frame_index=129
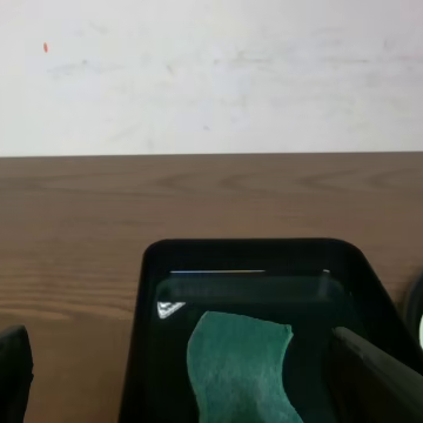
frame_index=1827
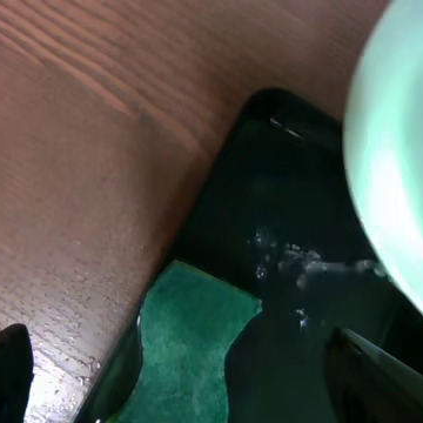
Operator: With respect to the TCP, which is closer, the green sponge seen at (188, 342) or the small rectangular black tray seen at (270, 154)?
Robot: the green sponge
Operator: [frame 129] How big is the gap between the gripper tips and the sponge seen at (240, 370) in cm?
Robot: 17 cm
